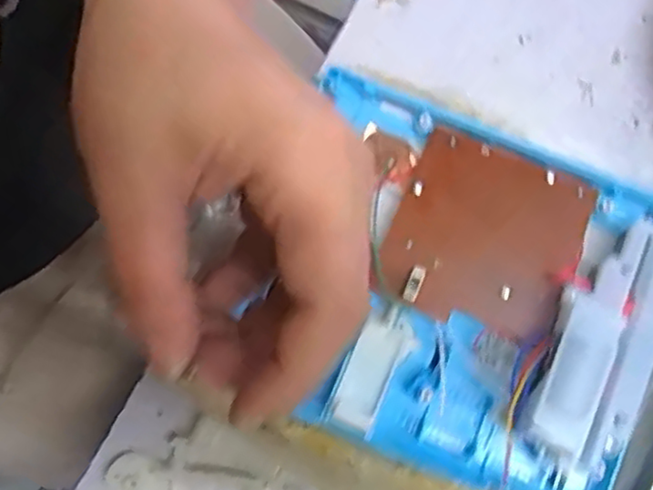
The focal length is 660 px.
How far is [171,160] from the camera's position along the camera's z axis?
0.177 metres

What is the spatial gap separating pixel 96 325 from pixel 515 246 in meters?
0.226

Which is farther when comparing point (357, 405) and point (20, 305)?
point (20, 305)

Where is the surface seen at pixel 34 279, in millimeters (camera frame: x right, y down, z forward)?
(-150, 18, 367)

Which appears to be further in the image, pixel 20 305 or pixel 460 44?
pixel 20 305

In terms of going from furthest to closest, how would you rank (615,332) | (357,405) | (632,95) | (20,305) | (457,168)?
(20,305) > (632,95) > (457,168) > (357,405) > (615,332)

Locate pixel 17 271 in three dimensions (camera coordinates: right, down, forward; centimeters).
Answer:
(-15.8, 1.5, 36.7)

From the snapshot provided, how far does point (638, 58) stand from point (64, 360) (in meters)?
0.328

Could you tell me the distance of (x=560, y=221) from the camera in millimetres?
256

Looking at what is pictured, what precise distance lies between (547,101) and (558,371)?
0.160 meters

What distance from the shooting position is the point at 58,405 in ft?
1.191

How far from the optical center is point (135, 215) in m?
0.182

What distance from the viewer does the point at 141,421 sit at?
0.959 ft

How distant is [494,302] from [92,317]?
0.717 feet

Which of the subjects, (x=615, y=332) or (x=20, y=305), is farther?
(x=20, y=305)

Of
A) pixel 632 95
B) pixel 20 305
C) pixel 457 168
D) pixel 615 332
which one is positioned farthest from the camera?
pixel 20 305

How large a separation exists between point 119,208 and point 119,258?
1.3 cm

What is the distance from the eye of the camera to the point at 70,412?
364 mm

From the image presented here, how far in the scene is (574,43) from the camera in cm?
31.7

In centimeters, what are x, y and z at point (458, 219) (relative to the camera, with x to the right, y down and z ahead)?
(5.3, -1.0, 25.8)

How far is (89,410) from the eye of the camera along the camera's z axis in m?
0.363

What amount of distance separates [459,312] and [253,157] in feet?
0.399

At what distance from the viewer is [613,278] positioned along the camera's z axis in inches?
8.92
